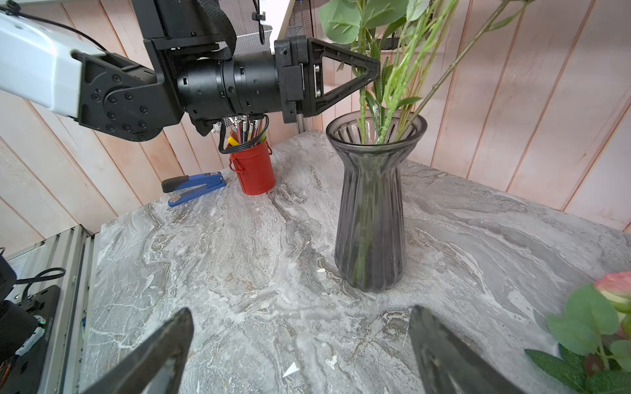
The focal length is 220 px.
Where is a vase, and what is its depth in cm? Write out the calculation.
Pixel: (371, 235)
Opposite edges: (363, 290), (376, 132)
Apparent size = sqrt((376 - 363)^2 + (290 - 132)^2) = 159 px
True size ≈ 20.5 cm
Depth = focal length * true size / apparent size = 220 * 20.5 / 159 = 28.4 cm
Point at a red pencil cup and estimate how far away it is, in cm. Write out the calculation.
Pixel: (250, 163)
Opposite edges: (247, 149), (263, 193)
Apparent size = sqrt((263 - 247)^2 + (193 - 149)^2) = 47 px
True size ≈ 11.1 cm
Depth = focal length * true size / apparent size = 220 * 11.1 / 47 = 52.0 cm
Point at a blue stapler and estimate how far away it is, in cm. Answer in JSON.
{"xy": [211, 181], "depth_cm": 60.3}
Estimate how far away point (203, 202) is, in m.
0.58
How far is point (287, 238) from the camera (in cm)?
42.8
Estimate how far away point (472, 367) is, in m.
0.07
